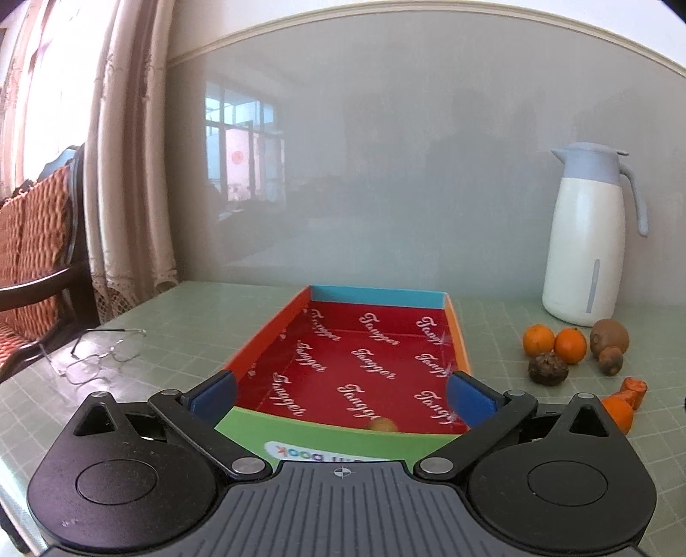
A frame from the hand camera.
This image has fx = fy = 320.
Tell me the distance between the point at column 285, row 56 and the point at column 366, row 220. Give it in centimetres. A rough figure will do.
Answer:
It's about 37 centimetres.
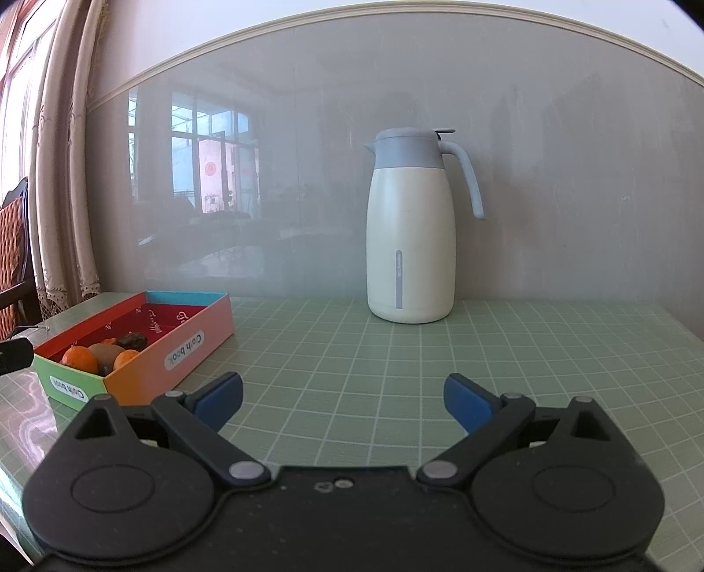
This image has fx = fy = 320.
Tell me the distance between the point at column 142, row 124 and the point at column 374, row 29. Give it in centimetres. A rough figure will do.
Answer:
It's about 56 centimetres.
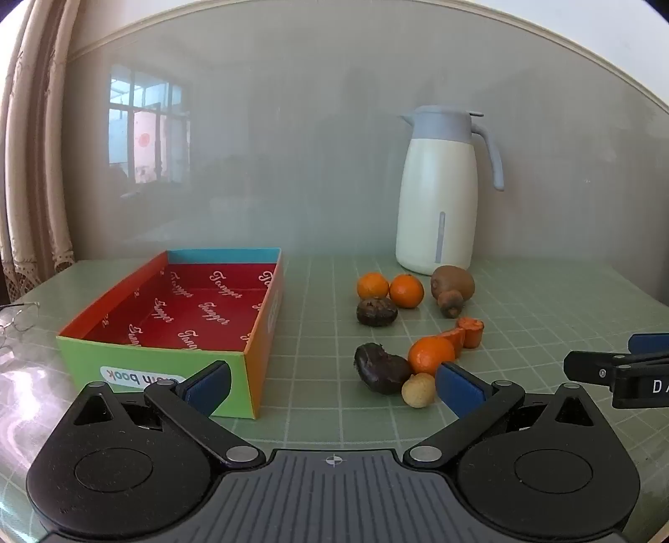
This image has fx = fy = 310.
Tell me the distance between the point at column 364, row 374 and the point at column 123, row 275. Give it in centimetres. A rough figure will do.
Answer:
It's about 46 centimetres.
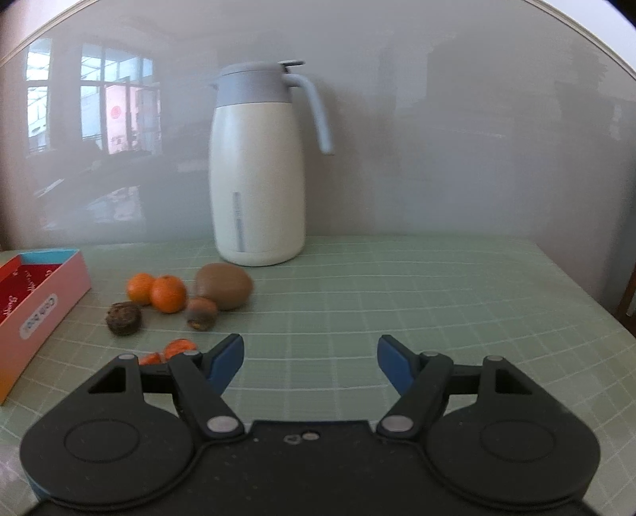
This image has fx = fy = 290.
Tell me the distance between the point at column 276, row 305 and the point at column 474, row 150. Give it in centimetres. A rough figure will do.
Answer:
It's about 43 centimetres.
